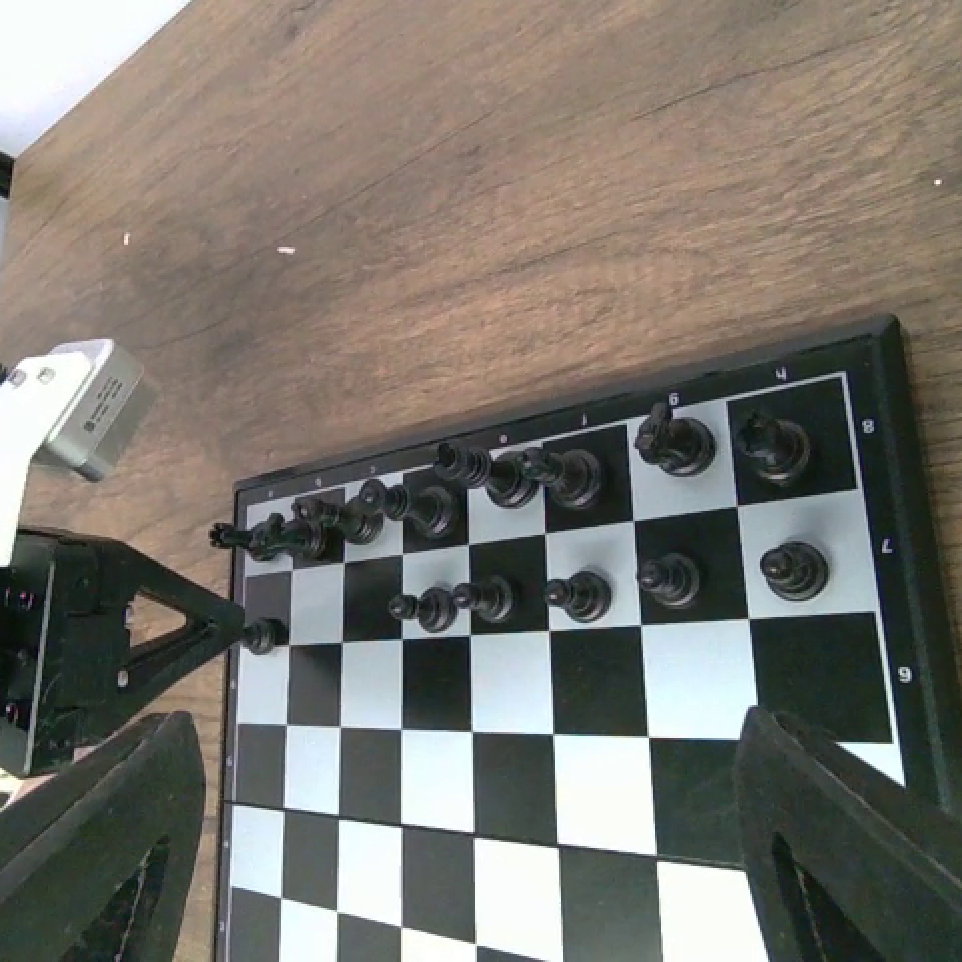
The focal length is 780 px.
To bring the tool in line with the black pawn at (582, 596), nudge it right.
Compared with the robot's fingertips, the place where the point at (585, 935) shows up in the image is lower.
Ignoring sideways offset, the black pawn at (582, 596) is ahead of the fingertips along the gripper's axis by 0.132m.
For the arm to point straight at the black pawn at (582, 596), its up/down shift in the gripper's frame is 0.062m down.
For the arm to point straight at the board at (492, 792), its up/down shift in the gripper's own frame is 0.127m down.
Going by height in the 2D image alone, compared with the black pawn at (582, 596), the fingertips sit lower.
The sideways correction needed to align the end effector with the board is 0.009m right.
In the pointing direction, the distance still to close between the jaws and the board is 0.114m.
